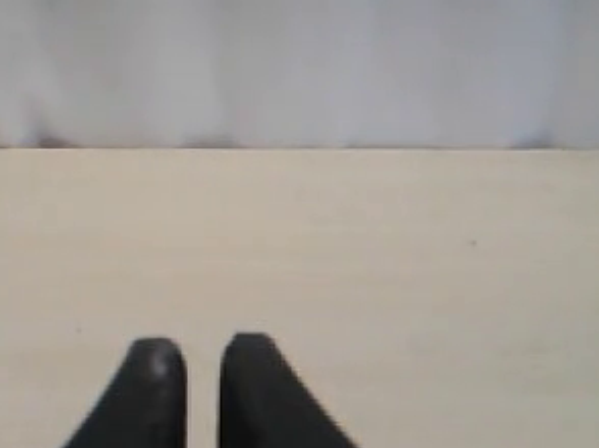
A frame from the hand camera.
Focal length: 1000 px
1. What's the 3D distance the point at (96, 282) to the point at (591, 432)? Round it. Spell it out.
ten inches
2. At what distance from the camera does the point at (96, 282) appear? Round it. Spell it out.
twenty-two inches
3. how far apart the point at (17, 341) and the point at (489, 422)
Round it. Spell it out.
nine inches
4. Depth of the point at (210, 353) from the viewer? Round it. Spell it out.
twenty inches
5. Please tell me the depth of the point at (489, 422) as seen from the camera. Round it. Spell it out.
nineteen inches
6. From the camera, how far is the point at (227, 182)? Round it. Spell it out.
twenty-seven inches
